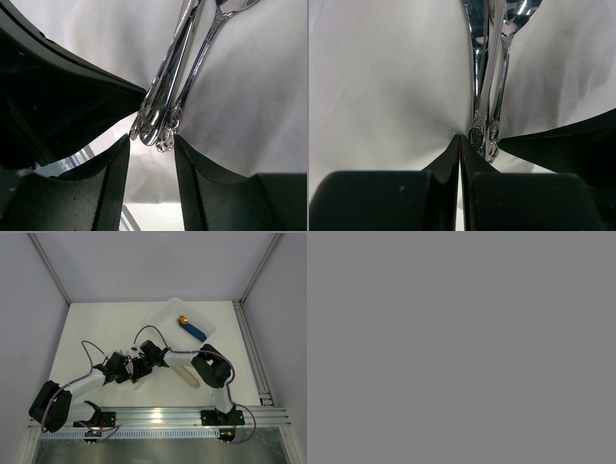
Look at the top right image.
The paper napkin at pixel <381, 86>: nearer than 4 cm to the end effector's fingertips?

no

